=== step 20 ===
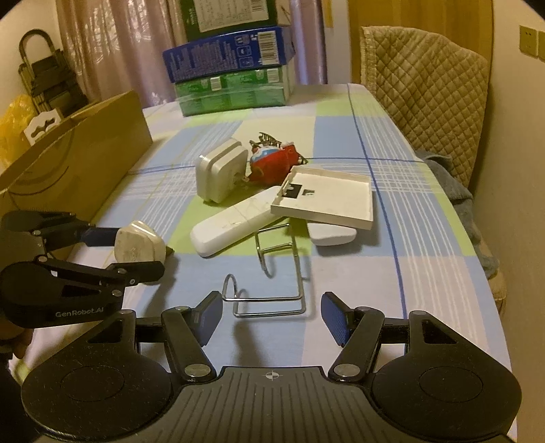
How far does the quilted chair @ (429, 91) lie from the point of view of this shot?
53.5 centimetres.
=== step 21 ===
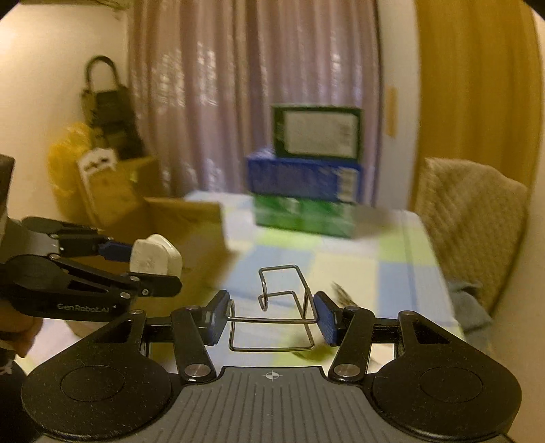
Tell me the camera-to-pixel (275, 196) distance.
62.7 centimetres.
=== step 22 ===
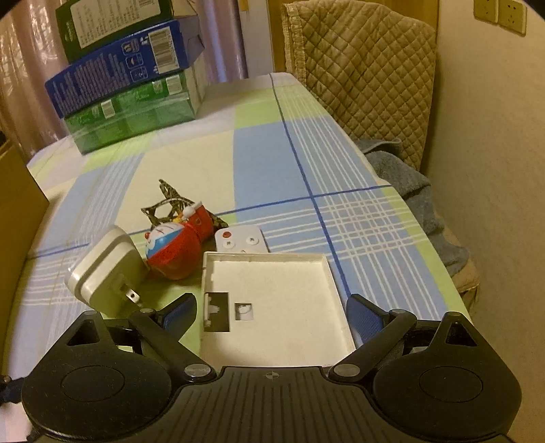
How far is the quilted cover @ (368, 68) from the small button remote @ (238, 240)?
56.2 centimetres.
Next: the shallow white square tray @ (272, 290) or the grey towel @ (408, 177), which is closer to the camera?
The shallow white square tray.
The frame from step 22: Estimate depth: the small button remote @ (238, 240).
20.5 centimetres.
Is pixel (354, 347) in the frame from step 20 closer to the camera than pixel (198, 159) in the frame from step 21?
Yes.
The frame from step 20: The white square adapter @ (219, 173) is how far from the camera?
25.4 centimetres.
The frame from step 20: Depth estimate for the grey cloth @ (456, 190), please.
54.6 centimetres.
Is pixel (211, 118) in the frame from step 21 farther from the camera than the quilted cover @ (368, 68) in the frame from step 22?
Yes.
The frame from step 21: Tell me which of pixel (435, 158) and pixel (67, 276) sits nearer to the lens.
Pixel (67, 276).
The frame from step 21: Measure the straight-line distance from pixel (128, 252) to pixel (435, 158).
77.5 centimetres.
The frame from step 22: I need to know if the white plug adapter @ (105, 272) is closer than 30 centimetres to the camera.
Yes.
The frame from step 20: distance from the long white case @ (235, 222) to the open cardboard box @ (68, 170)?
25.5 centimetres.
